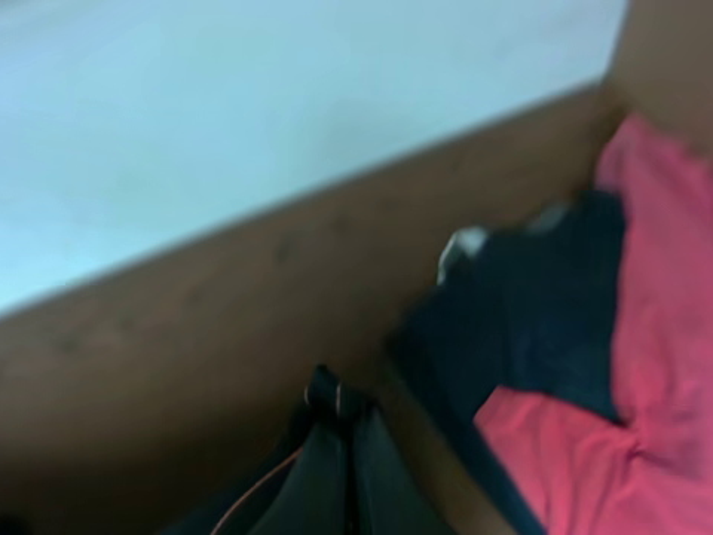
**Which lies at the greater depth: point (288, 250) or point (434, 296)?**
point (288, 250)

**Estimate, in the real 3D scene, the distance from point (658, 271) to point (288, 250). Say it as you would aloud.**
forty-five centimetres

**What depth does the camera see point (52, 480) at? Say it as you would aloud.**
fifty-seven centimetres

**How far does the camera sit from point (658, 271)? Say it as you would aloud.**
forty-eight centimetres

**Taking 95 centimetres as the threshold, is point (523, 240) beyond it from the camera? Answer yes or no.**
no

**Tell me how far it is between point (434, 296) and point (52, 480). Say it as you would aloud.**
fifty-one centimetres

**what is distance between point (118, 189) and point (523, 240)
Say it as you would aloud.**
fifty-one centimetres

